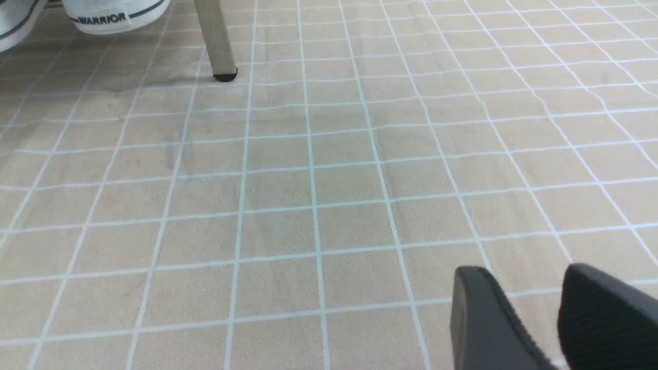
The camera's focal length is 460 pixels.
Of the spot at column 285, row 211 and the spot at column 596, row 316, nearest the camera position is the spot at column 596, row 316.
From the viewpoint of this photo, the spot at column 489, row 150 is 35.1 centimeters away.
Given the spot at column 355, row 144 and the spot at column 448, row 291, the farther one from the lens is the spot at column 355, row 144.
